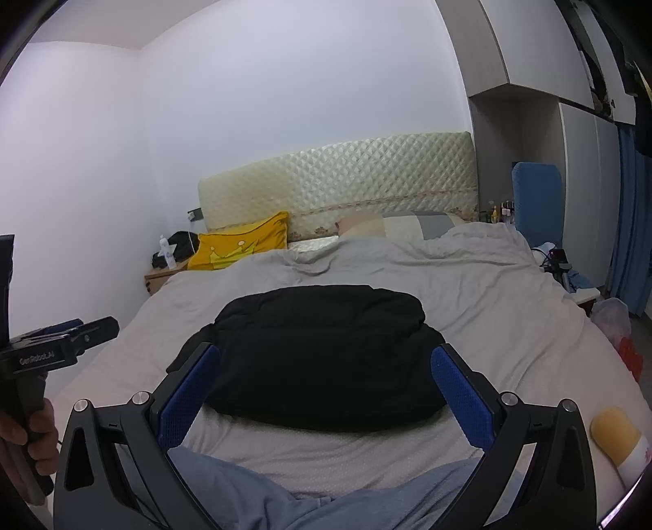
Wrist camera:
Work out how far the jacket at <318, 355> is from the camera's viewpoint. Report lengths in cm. 39.1
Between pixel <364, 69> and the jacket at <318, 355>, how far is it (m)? 1.515
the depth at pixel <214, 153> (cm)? 142.2
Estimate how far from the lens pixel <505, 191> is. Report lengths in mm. 1208
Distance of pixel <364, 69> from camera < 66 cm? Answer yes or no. no
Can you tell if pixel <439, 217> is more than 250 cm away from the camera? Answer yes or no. no
